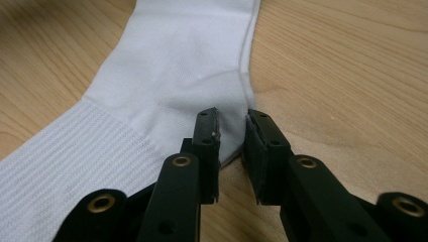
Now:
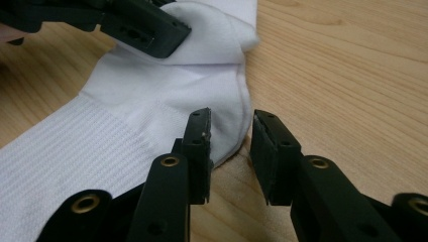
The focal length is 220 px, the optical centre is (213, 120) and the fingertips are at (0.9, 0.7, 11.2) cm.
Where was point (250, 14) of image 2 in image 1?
out of view
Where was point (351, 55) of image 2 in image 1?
[343, 23]
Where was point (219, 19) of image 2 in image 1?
out of view
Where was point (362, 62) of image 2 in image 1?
[353, 29]
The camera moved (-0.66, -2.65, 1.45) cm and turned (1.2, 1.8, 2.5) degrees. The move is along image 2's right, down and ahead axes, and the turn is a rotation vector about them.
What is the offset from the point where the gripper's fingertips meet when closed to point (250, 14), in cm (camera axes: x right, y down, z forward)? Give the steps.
Same point in image 1: out of view, so can't triangulate
Estimated depth ≈ 13.8 cm
Right of the camera = (x − centre x) × depth / focal length = (250 − 213) × 13.8 / 220 = 2.3 cm
Down from the camera = (y − centre y) × depth / focal length = (14 − 120) × 13.8 / 220 = -6.6 cm
Offset = (right, down, depth) − fingertips = (2.3, -6.6, 13.8) − (0.9, 0.7, 11.2) = (1.4, -7.3, 2.6) cm
Is that point where the fingertips would close? no
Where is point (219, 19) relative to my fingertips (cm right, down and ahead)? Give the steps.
Same point in image 1: out of view, so can't triangulate
Estimated depth ≈ 10.8 cm
Right of the camera = (x − centre x) × depth / focal length = (219 − 213) × 10.8 / 220 = 0.3 cm
Down from the camera = (y − centre y) × depth / focal length = (19 − 120) × 10.8 / 220 = -5.0 cm
Offset = (right, down, depth) − fingertips = (0.3, -5.0, 10.8) − (0.9, 0.7, 11.2) = (-0.6, -5.7, -0.4) cm
Is that point where the fingertips would close? no
